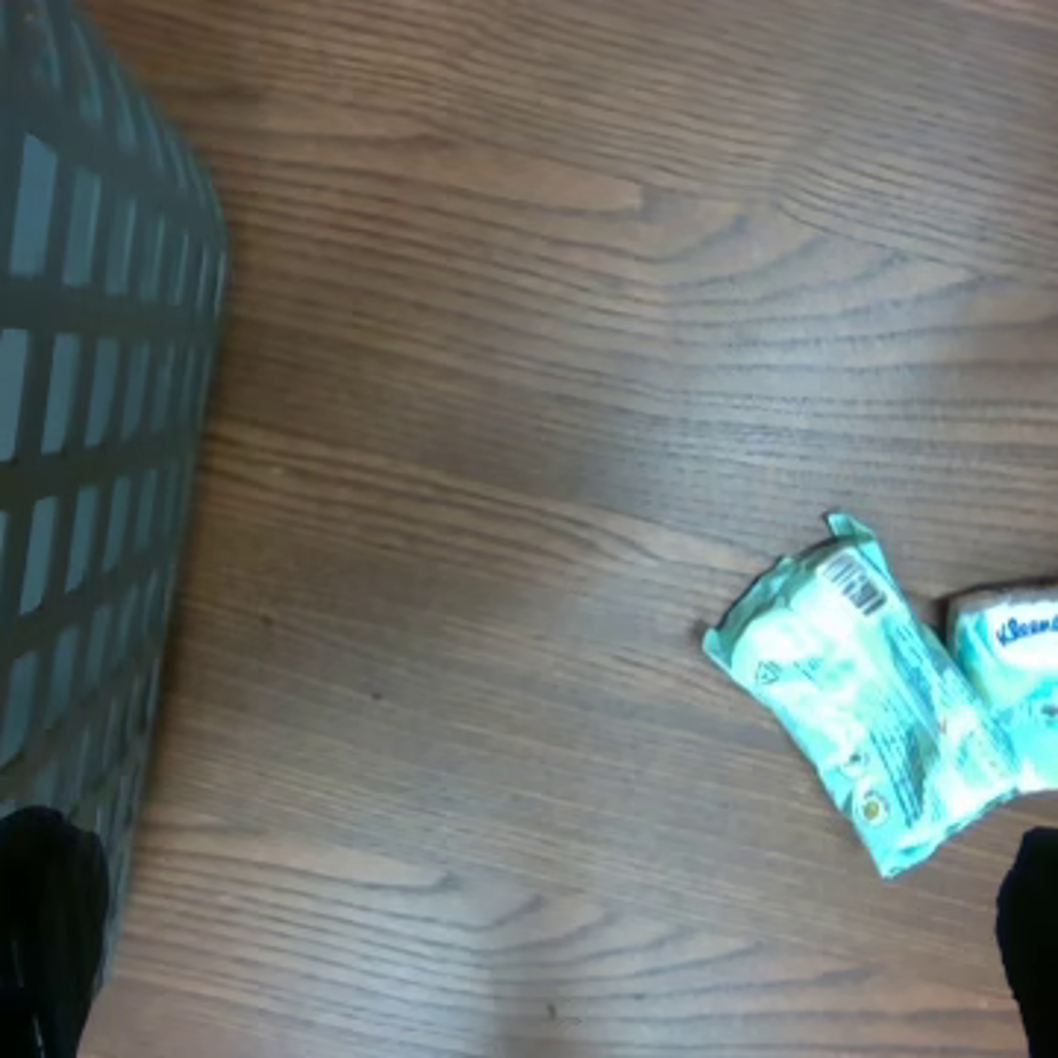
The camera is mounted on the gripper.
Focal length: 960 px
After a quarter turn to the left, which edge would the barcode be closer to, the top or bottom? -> top
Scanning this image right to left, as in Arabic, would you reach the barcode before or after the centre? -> before
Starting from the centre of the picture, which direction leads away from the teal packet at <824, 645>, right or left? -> left
